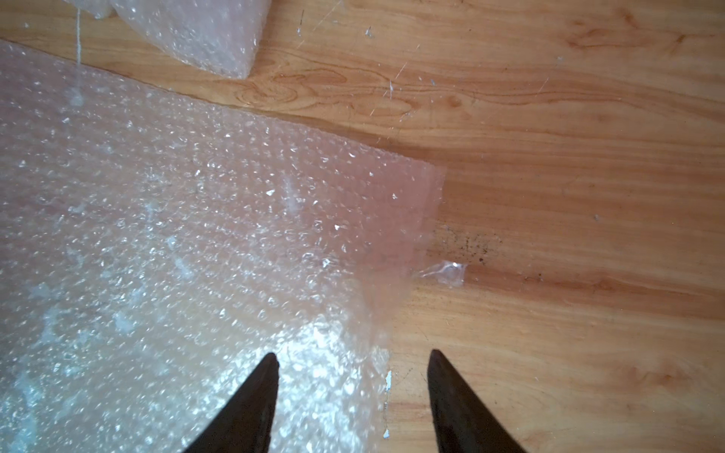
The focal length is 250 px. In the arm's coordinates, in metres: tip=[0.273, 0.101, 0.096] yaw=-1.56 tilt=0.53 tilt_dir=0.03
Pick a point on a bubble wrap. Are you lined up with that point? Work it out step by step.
Bubble wrap: at (210, 236)
Spot straight below the gripper: (357, 308)
Offset right in the image ≈ -0.105 m
Offset up in the image ≈ 0.045 m
Image right, in the arm's axes = (cos(yaw), sin(yaw)) = (cos(-1.56), sin(-1.56)) = (0.011, -1.000)
Image up, in the arm's axes = (-sin(yaw), cos(yaw)) = (1.000, 0.011)
Move = offset right × image right + offset up × image up = -0.105 × (0.011, -1.000) + 0.045 × (1.000, 0.011) = (0.044, 0.105) m
Target = tip + move = (0.273, 0.101) + (0.044, 0.105) = (0.317, 0.206) m
Distance to move = √(0.044² + 0.105²) = 0.114 m
Lined up (within 0.02 m)? 0.114 ≥ 0.02, so no
